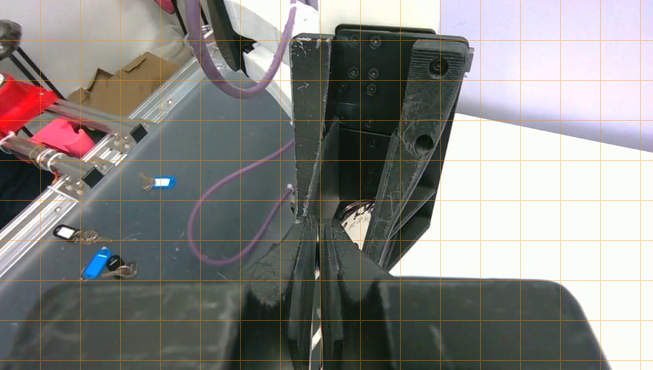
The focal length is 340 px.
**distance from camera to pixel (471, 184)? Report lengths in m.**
0.527 m, roughly.

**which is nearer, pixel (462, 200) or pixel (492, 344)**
pixel (492, 344)

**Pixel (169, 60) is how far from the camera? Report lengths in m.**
Roughly 2.211 m.

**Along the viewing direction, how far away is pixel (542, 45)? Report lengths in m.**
The depth is 0.494 m.

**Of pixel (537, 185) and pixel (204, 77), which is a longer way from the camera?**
Pixel (204, 77), by depth.

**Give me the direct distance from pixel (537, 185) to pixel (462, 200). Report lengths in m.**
Estimated: 0.120 m.

